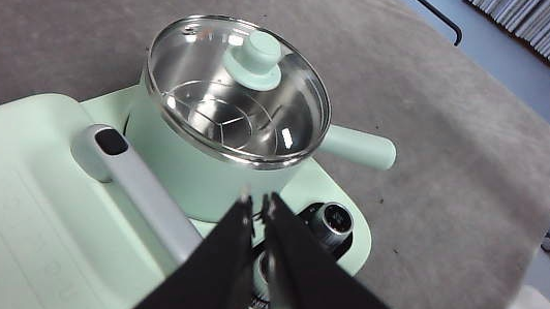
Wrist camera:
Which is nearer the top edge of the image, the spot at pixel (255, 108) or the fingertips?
The spot at pixel (255, 108).
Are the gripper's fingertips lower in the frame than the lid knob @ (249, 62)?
Yes.
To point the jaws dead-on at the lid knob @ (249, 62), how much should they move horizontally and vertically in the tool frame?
Left 0.8 cm; down 2.8 cm.
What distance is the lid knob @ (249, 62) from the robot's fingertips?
23.6 cm.
